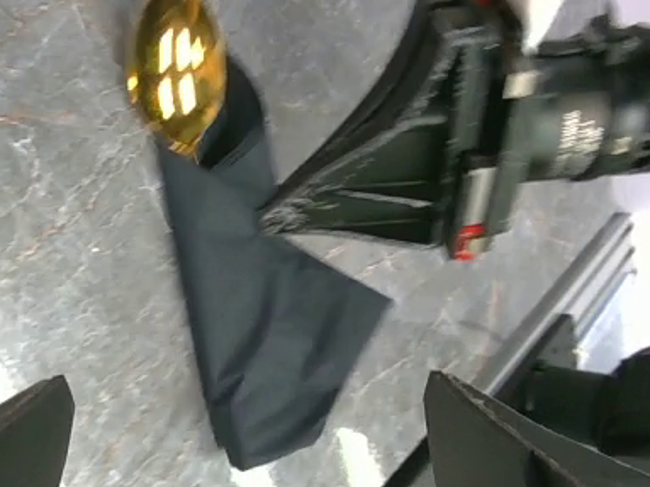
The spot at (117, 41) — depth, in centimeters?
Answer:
27.5 centimeters
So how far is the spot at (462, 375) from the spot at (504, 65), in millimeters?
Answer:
320 millimeters
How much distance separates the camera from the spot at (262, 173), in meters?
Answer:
0.315 meters
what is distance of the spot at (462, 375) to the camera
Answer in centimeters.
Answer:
51.5 centimeters
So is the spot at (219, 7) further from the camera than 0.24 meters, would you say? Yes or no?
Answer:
yes
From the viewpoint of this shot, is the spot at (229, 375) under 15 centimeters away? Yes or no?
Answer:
no
